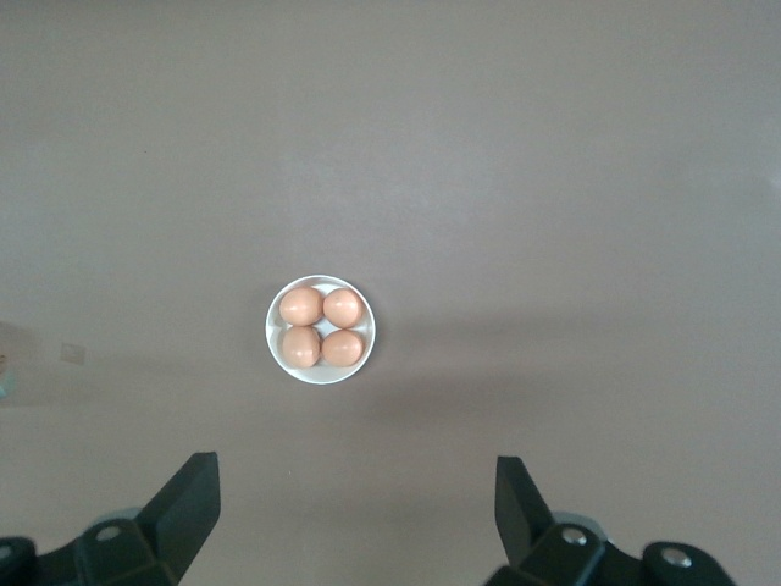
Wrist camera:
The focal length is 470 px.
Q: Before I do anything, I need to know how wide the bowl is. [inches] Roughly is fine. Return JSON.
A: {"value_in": 5}
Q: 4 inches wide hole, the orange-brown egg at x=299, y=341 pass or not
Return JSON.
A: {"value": true}
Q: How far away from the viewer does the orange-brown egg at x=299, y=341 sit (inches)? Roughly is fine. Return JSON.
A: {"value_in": 20}
